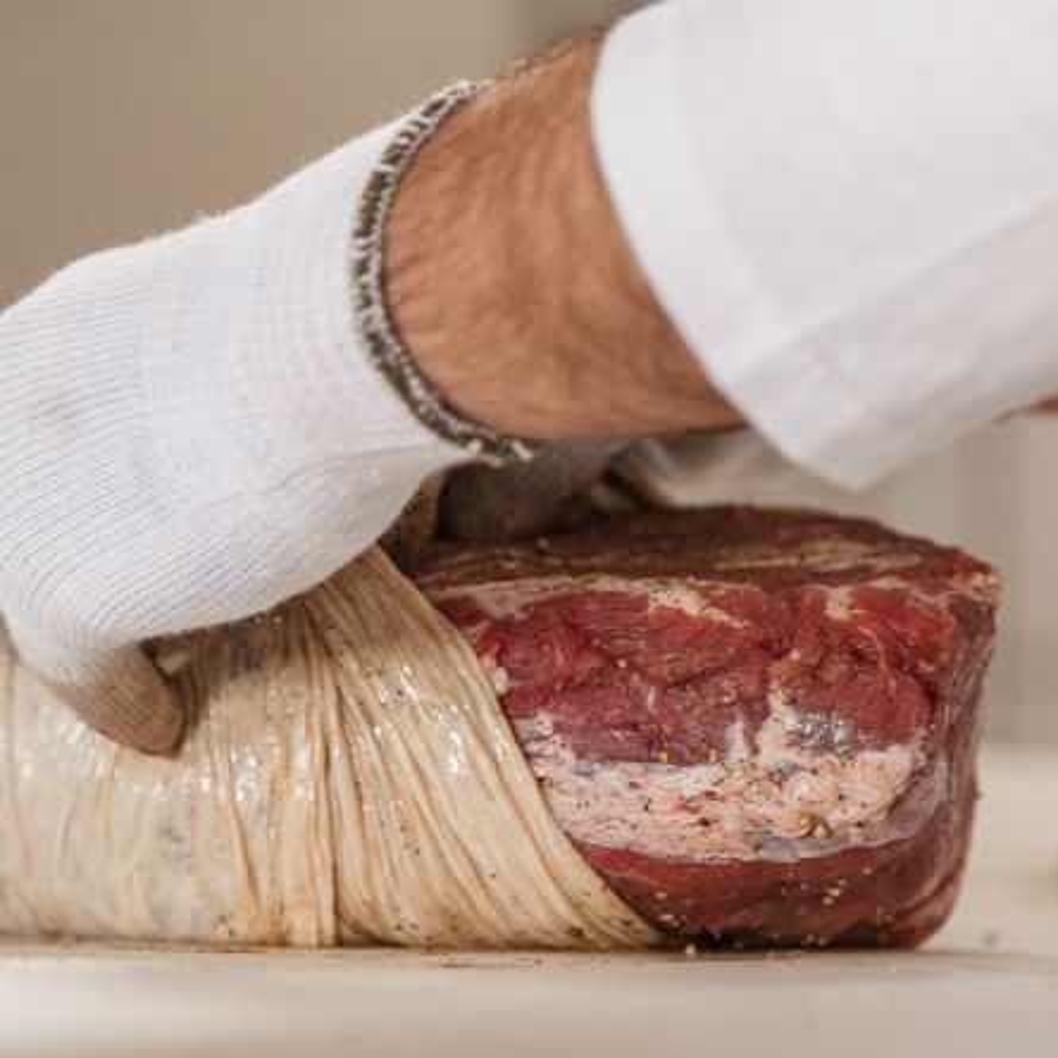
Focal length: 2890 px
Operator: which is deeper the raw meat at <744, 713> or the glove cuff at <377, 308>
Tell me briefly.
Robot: The raw meat, I'd say.
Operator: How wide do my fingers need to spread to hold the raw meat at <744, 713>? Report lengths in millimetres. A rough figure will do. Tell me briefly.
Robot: It measures about 114 mm.
